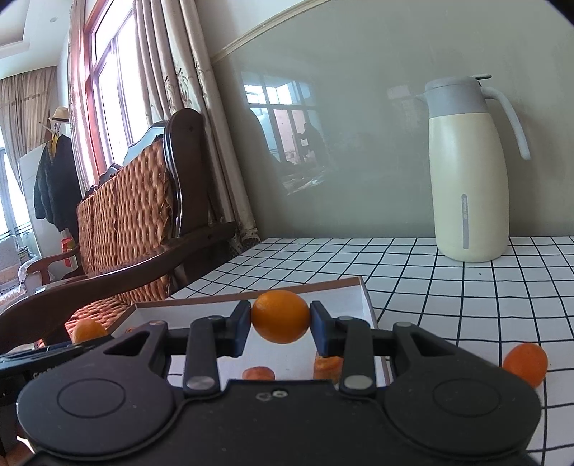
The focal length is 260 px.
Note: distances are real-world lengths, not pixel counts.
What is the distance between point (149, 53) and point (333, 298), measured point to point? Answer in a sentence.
The Euclidean distance from point (149, 53) to point (333, 298) measures 0.920 meters.

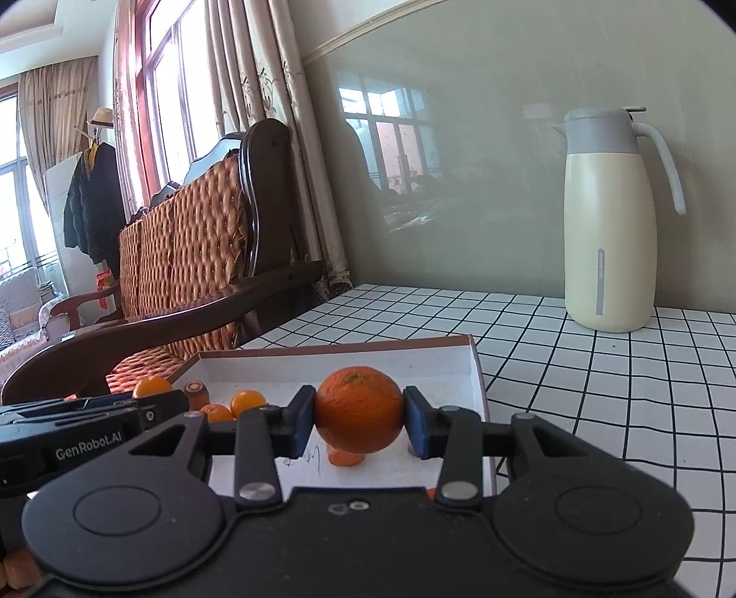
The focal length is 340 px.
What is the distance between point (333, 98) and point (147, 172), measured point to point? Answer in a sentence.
The Euclidean distance from point (333, 98) to point (147, 172) measures 1.545 meters.

